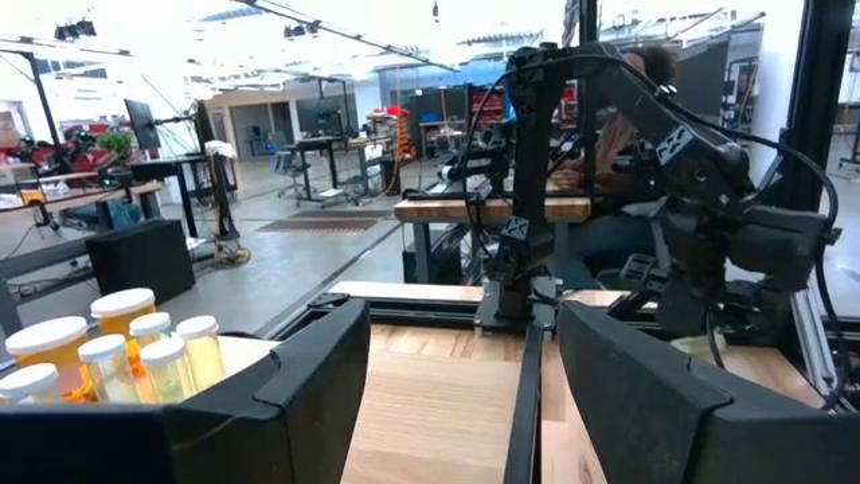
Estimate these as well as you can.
Which way should the gripper drift, left or right, to bump into the pale yellow bottle @ [198, 328]?
[1] left
[2] right
1

Suppose a hand presses on the camera-view left side of the white cap @ [126, 301] and shoves it sideways; will the white cap @ [126, 301] go away from the gripper or toward the gripper?
[1] away from the gripper
[2] toward the gripper
2

If you faced the camera, which of your ears, right or left, would be nearer to the white cap @ [126, 301]?
[1] right
[2] left
1

